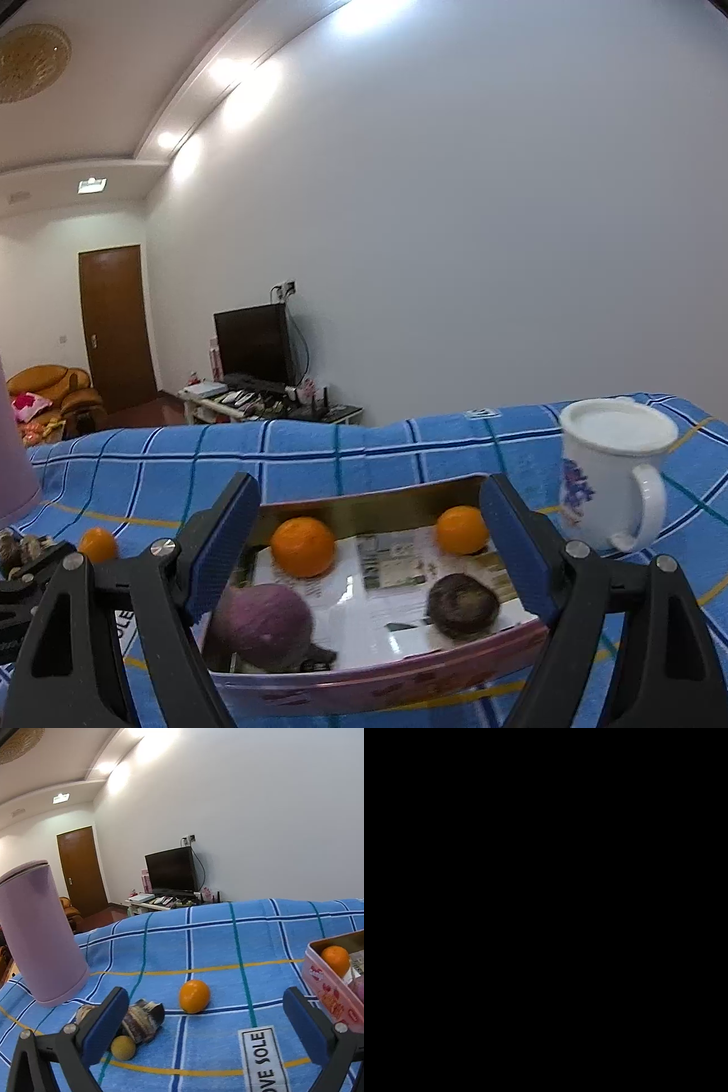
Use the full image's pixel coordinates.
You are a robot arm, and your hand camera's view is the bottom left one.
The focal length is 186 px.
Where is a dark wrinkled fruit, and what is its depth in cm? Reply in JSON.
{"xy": [142, 1018], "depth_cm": 16.6}
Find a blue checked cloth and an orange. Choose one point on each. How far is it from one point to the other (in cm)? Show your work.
Blue checked cloth: at (210, 947), depth ≈ 29.4 cm
Orange: at (194, 996), depth ≈ 19.7 cm
Difference across the image ≈ 5.3 cm
Depth difference = 29.4 - 19.7 = 9.7 cm
Total distance = √(difference across the image² + depth difference²) = √(5.3² + 9.7²) = 11.1 cm
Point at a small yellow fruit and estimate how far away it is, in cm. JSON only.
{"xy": [123, 1047], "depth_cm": 14.5}
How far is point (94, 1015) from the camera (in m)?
0.073
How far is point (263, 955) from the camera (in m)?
0.275
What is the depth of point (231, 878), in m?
1.532
